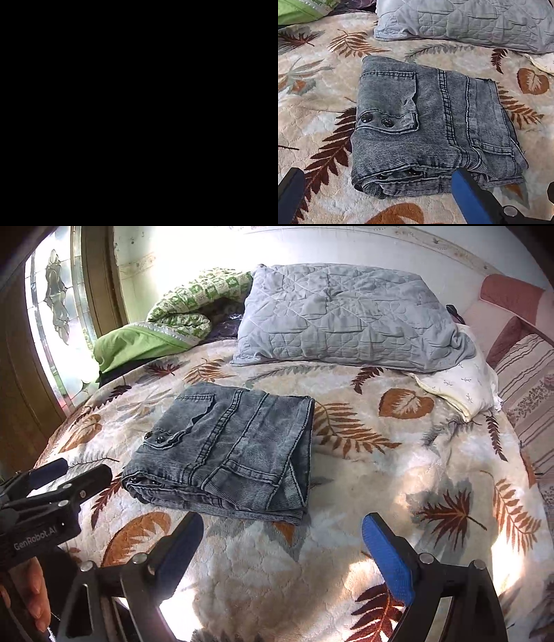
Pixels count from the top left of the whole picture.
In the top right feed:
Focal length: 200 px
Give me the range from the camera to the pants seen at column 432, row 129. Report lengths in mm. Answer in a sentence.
The depth is 230 mm.
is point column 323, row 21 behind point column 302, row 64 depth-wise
Yep.
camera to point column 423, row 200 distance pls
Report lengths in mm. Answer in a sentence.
I'd say 214 mm.
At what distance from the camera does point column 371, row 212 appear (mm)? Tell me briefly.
Estimated at 192 mm.
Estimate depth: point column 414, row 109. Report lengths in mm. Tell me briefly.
254 mm.
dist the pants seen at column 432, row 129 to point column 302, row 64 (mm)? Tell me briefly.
approx 322 mm
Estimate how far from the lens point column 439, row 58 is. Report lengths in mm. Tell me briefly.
470 mm or so.
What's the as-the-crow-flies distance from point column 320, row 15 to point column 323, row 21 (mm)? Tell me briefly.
Estimated: 20 mm.
